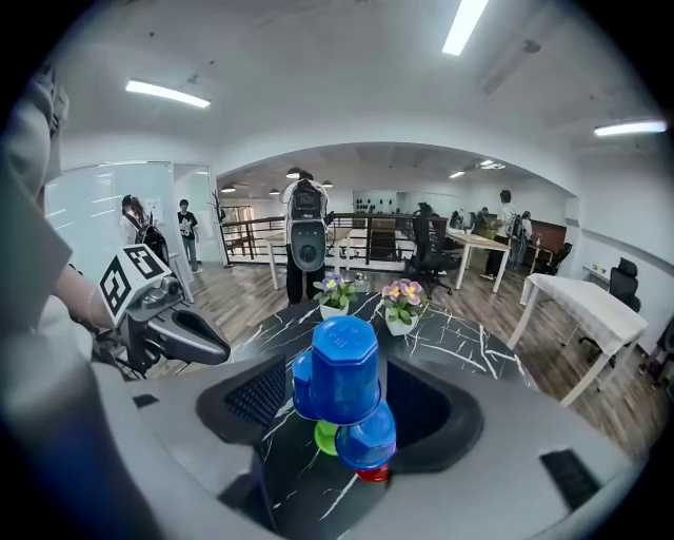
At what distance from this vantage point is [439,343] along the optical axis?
36.8cm

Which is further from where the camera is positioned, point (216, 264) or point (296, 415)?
point (216, 264)

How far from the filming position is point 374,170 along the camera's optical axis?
12.226 feet

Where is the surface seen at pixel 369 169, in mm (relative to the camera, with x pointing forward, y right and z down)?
(3731, 893, -2895)

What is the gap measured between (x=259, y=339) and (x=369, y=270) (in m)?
2.51

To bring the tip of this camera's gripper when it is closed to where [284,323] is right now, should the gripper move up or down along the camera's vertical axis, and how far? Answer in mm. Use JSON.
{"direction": "down", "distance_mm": 89}

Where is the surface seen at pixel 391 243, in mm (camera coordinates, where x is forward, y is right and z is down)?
(3086, 1124, -701)

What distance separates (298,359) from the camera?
17.8cm

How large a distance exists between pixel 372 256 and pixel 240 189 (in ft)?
14.95

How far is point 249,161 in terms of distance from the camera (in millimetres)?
2376

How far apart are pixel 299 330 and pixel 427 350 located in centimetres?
35.1

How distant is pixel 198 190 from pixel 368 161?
406.6 cm

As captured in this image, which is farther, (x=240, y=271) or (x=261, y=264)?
(x=261, y=264)

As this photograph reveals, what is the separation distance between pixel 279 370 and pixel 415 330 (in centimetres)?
43.6

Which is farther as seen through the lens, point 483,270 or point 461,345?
point 483,270

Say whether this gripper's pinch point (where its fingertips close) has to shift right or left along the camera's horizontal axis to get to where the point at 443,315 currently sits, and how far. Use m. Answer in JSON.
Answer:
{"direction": "right", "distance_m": 0.372}

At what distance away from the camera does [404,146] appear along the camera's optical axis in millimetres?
1900

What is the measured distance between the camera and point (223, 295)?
2119mm

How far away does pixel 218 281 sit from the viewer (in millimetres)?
2602

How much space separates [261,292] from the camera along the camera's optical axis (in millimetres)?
2187

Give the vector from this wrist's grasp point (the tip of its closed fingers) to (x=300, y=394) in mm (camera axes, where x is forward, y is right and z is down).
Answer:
(56, -34, 86)

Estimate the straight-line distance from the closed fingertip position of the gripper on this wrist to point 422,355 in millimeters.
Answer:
349

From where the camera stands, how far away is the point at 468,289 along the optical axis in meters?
2.00

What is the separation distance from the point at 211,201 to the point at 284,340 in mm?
3836

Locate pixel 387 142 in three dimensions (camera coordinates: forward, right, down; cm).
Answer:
(187.2, 75.4, -197.9)

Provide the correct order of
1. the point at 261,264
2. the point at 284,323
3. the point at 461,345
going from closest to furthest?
the point at 461,345 → the point at 284,323 → the point at 261,264

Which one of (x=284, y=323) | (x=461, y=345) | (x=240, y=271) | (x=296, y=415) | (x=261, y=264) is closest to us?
(x=296, y=415)
